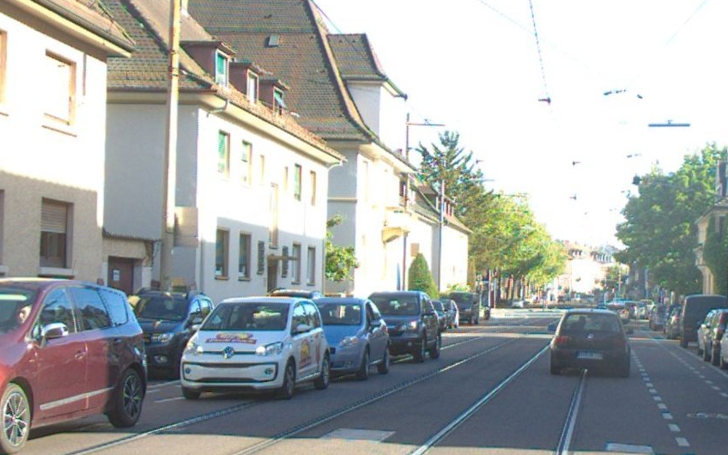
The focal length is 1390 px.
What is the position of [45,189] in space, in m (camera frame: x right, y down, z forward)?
(-6.59, -0.74, 29.51)

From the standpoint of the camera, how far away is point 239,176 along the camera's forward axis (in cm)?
4471

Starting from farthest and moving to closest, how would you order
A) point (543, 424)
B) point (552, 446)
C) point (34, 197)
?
point (34, 197) > point (543, 424) > point (552, 446)

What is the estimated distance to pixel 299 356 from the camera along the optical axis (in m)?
20.9

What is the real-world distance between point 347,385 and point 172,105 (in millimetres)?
14988

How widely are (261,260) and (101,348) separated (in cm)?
3274

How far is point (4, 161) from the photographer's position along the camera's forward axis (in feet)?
90.4

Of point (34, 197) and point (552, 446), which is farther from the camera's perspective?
point (34, 197)

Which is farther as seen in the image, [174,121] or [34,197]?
[174,121]

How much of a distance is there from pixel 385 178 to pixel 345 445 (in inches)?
2296

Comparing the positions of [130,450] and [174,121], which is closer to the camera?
[130,450]

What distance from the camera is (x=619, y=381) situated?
2726cm

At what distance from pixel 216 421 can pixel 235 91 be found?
27.2m

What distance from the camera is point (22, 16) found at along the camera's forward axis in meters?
28.3

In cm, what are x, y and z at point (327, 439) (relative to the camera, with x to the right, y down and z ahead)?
(-39, 214, 1470)

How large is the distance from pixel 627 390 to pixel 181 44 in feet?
80.6

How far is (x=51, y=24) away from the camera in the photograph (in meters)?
29.5

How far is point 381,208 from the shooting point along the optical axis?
70.2 meters

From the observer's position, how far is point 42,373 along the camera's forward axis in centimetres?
1366

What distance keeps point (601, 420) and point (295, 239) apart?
35038 mm

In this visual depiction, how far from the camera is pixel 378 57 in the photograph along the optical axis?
241 feet

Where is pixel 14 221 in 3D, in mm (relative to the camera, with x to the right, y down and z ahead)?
(-6859, -96, 27943)

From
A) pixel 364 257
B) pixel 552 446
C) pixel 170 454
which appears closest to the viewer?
pixel 170 454
